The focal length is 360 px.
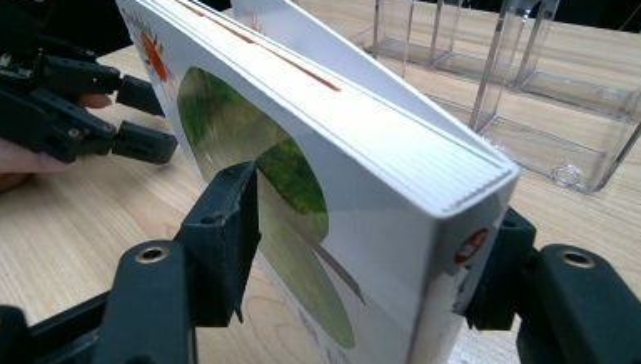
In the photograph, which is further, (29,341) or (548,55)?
(548,55)

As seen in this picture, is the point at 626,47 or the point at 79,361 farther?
the point at 626,47

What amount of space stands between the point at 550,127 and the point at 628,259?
0.117 m

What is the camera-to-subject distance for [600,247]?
19.0cm

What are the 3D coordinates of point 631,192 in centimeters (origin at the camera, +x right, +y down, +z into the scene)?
(18.3, 0.6, 21.7)

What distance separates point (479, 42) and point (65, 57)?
38.3 centimetres

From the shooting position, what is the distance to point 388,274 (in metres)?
0.069

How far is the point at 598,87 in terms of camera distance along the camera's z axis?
305 millimetres

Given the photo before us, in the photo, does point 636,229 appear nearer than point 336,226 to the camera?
No

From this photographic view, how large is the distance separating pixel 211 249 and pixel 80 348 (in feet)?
0.090

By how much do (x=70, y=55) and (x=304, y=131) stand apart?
26.4cm

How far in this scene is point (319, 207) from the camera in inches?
3.18

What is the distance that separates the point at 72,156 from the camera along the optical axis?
0.206m

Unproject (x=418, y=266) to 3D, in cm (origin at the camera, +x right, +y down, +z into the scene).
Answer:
(1.6, 1.4, 6.1)

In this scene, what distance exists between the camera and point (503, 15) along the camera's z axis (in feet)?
0.638

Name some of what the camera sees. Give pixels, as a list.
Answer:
- book (309, 131)

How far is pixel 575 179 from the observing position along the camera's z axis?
225 mm

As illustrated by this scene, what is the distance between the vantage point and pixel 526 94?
304mm
